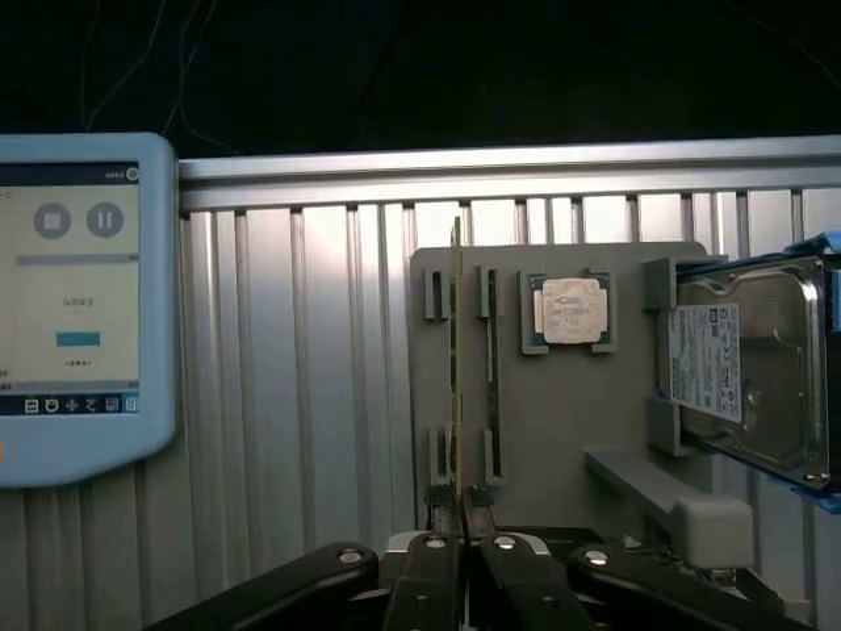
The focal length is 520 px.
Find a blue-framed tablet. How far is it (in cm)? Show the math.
Location: (88, 200)
Opposite edges: (88, 134), (88, 476)
Apparent span = 476 - 134 = 342 px
Real span ~ 22.0 cm
Depth = focal length * real span / apparent span = 520 * 22.0 / 342 = 33.5 cm
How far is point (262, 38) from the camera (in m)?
1.19
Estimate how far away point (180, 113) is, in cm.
120.2
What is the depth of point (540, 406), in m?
0.36
